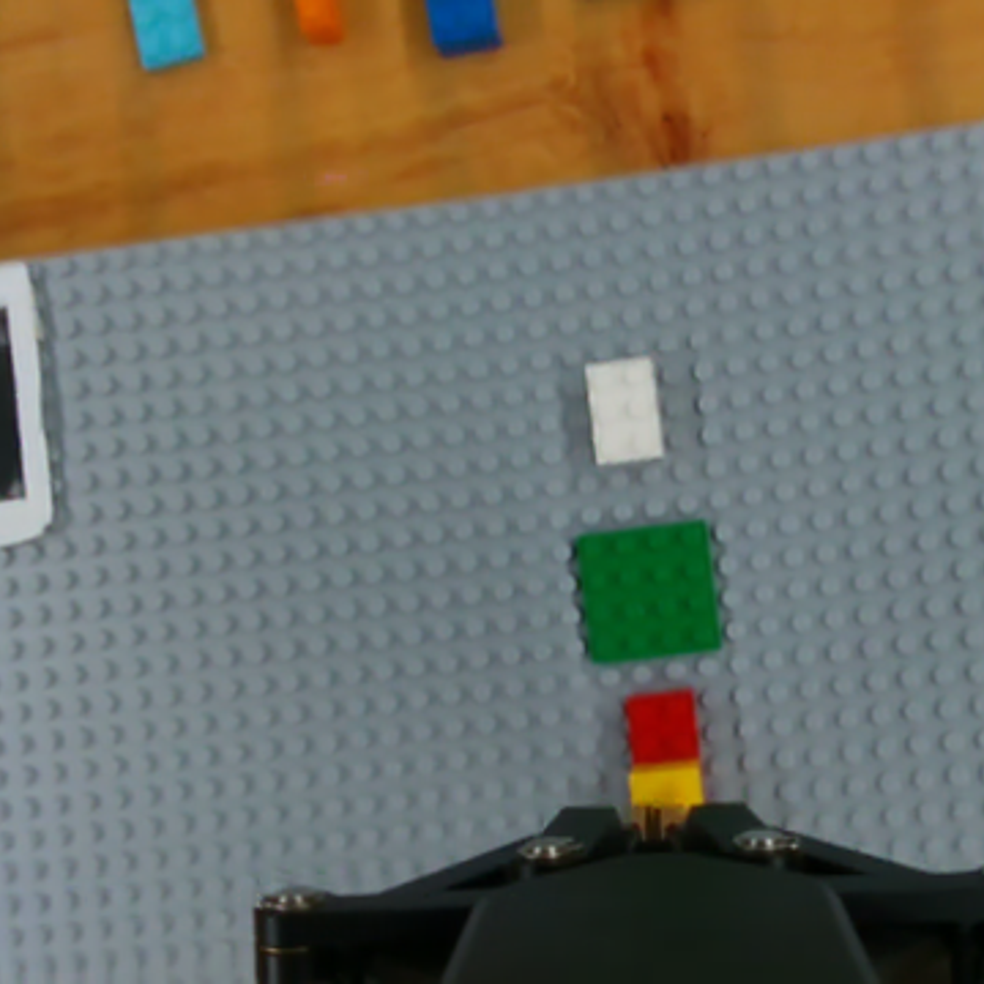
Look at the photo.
- Reading the scene right to left like a line of text, which comes first, the baseplate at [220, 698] or the green brick at [649, 605]?
- The green brick.
- In a left-right flipped copy of this picture, which side would the baseplate be on relative to the small yellow brick at [662, 783], left or right?
- Right.
- Is it true that the green brick at [649, 605] is anywhere but the right half of the image?
- No.
